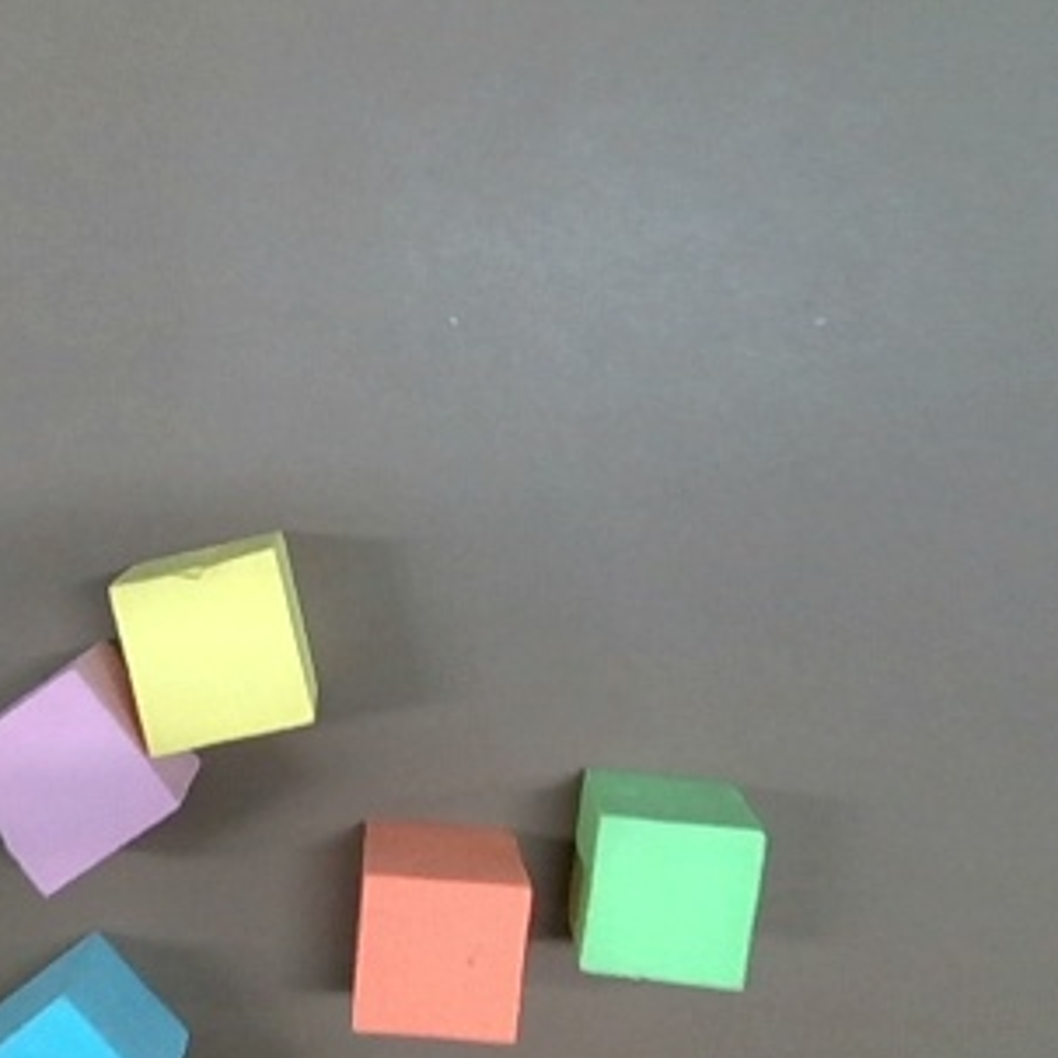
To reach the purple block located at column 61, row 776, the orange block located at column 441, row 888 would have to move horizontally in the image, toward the left.
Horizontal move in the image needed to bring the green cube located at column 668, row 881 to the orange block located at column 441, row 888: left.
